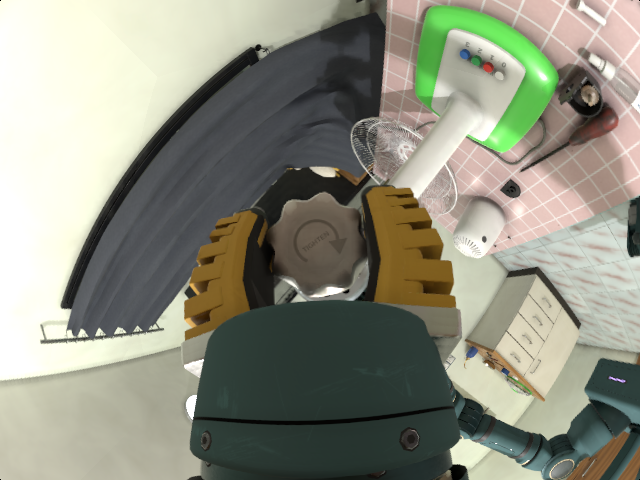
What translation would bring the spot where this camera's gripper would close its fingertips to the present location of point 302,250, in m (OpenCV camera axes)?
(-0.006, 0.008, -0.005)

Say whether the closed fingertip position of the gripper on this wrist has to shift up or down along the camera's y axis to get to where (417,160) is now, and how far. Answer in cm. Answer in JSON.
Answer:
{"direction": "up", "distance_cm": 9.8}

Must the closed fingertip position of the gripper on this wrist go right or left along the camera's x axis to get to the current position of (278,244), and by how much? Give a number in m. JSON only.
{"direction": "left", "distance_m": 0.018}

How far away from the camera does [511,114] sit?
0.243 meters

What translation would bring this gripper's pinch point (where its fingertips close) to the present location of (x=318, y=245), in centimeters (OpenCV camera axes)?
(0.1, 0.6, -0.6)

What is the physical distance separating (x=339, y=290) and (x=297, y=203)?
1.94 inches

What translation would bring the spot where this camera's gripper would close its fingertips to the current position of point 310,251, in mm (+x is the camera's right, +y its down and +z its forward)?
(-2, 8, -6)

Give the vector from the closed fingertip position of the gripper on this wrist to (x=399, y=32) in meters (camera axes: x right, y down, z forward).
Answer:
(0.142, -0.361, 0.177)

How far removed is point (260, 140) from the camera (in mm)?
804

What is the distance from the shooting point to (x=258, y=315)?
0.151 feet

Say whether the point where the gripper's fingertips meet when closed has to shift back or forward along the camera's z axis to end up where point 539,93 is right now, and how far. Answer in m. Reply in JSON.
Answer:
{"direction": "forward", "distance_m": 0.061}

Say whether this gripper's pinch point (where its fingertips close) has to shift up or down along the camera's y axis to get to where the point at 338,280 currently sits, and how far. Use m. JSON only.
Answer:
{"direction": "down", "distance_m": 0.021}

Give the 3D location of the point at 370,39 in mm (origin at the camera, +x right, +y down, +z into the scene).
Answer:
(206, -818, 728)

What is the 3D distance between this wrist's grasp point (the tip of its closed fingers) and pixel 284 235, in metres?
0.015

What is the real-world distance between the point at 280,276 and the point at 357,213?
4.7cm

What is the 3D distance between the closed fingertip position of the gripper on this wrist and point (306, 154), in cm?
106.4

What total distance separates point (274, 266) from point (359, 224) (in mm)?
45

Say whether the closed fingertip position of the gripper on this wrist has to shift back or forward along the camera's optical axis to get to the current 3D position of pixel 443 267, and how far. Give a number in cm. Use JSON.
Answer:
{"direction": "back", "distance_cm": 5.2}

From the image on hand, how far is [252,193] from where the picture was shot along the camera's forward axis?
3.525 ft

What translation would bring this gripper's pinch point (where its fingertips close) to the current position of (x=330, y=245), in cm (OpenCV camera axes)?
(0.7, 0.6, -0.6)
